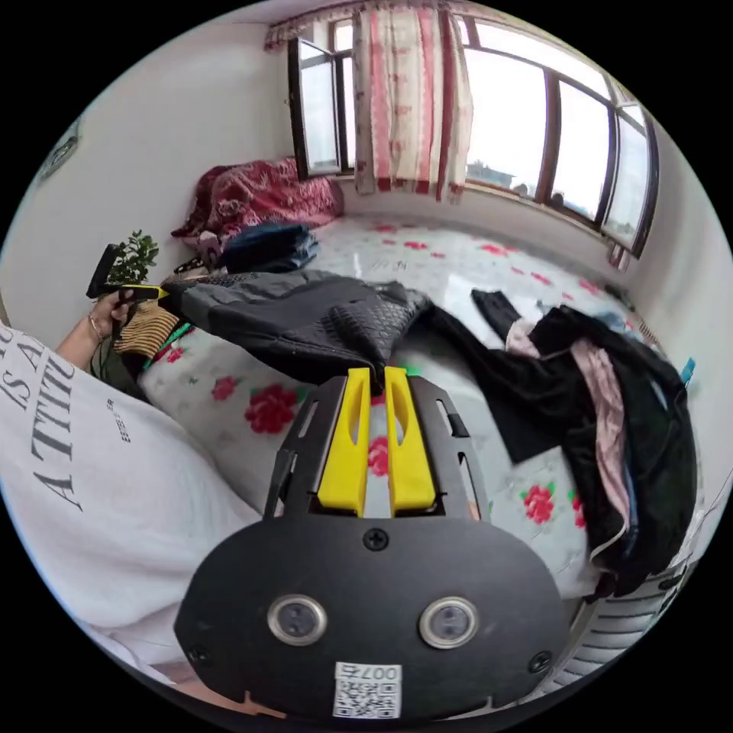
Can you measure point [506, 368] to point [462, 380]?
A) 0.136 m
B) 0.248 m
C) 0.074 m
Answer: A
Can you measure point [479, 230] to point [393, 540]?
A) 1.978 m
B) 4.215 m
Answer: A
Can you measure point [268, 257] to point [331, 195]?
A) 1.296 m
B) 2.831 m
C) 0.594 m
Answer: A
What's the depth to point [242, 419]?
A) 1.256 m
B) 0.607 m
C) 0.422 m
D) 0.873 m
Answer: C
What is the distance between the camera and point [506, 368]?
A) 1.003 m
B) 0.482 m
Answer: B
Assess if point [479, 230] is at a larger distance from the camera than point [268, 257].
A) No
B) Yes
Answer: B
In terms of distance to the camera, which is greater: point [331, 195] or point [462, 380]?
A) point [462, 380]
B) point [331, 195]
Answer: B
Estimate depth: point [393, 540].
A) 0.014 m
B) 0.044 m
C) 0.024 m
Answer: B
